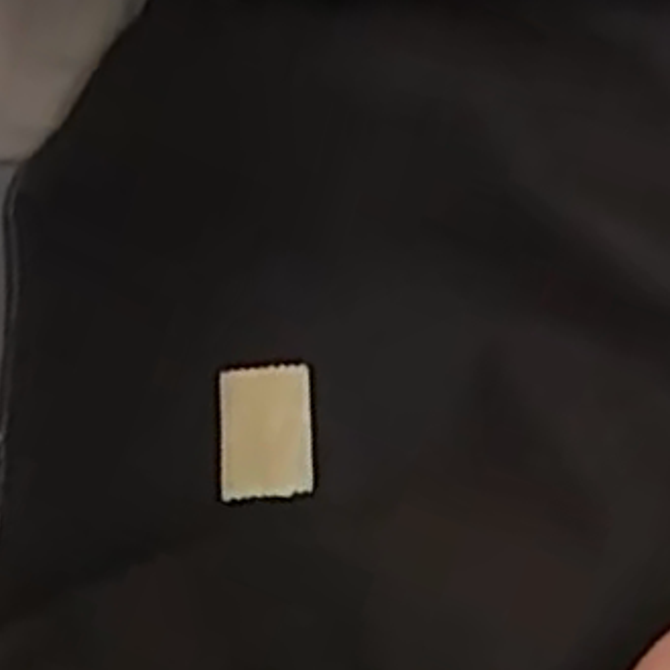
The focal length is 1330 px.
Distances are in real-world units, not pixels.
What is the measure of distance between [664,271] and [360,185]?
0.216 ft

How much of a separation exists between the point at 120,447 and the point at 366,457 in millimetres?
49

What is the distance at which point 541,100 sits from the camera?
0.285 metres

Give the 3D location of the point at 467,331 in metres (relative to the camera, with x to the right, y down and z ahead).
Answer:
(0.028, 0.000, 0.275)

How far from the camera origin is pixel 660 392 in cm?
26.5

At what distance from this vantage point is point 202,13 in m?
0.299

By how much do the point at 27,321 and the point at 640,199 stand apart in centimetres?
13.0

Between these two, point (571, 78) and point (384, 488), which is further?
point (571, 78)

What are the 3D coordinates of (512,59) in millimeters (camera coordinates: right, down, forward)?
(38, -58, 288)

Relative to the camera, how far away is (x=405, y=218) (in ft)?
0.921

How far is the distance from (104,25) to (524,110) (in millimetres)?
108

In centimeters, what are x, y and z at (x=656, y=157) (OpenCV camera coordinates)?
(6.8, -3.7, 28.2)

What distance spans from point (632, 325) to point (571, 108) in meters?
0.049

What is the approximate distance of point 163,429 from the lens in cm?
27.0

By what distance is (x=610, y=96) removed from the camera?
28.7cm

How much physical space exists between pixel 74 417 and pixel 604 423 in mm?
106

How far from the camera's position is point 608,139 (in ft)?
0.932

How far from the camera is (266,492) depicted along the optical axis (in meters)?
0.264

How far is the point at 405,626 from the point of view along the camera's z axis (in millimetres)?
227
